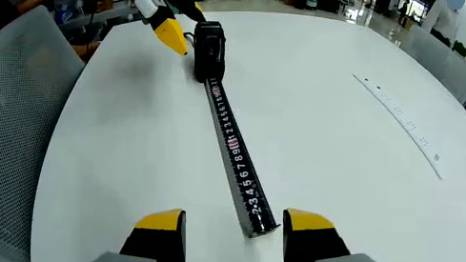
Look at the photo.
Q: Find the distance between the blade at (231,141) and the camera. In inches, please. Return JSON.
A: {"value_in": 8.8}
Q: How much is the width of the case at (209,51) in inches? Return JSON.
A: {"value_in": 1.8}
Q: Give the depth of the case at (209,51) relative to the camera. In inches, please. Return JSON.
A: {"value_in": 11.3}
